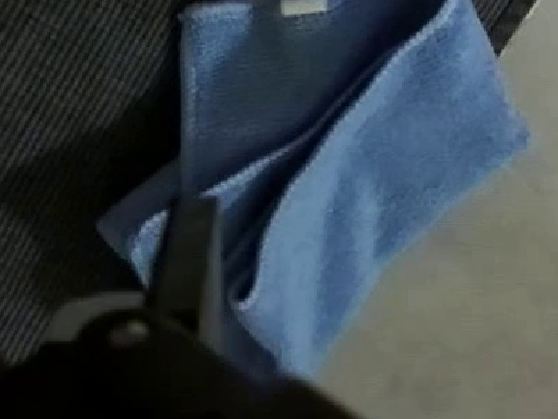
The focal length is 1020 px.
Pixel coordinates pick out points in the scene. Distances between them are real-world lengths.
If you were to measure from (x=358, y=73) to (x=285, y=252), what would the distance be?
0.209 ft

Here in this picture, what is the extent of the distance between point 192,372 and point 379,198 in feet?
0.82

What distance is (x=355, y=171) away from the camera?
34.4 centimetres

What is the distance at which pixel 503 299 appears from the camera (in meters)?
0.43

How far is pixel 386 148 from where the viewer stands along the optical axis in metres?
0.34

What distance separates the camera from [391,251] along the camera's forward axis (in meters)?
0.38

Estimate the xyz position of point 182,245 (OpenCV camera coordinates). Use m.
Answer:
(-0.013, 0.005, 0.139)

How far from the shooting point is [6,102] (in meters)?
0.34

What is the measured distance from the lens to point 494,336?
437 millimetres

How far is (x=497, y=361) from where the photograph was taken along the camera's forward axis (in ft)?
1.46

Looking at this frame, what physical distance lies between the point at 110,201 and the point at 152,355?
25.8 cm

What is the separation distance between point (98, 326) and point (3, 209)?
0.25 metres

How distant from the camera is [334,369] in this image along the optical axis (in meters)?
0.42

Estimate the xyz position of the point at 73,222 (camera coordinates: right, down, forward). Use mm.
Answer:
(-73, 4, 367)

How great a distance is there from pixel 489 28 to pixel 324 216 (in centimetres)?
9.4

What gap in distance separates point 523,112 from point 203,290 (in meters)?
0.28

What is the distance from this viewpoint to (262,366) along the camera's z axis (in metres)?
0.36

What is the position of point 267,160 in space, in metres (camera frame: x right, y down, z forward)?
(-0.003, -0.016, 0.331)
